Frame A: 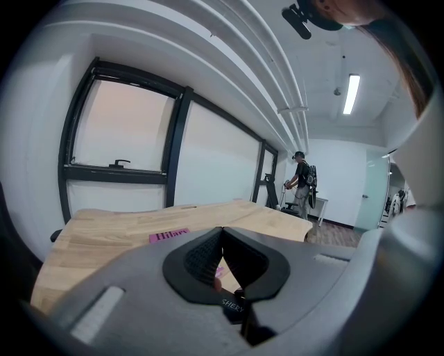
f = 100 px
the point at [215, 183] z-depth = 1377 millimetres.
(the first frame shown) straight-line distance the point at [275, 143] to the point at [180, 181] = 2131 millimetres.
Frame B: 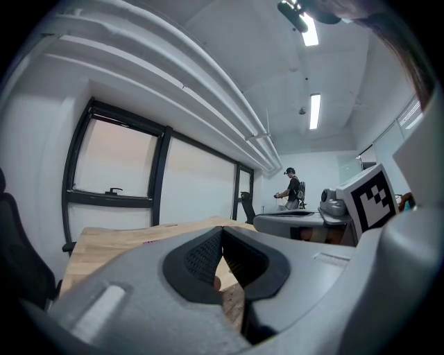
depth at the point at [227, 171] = 2214 millimetres.
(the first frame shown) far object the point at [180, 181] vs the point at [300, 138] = The point at [300, 138].
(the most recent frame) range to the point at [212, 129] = 1417 millimetres.
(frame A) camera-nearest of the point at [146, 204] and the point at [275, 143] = The point at [146, 204].
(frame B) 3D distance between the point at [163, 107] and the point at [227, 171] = 1635 millimetres.
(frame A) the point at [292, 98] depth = 933 millimetres.
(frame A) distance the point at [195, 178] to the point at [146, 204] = 569 millimetres.
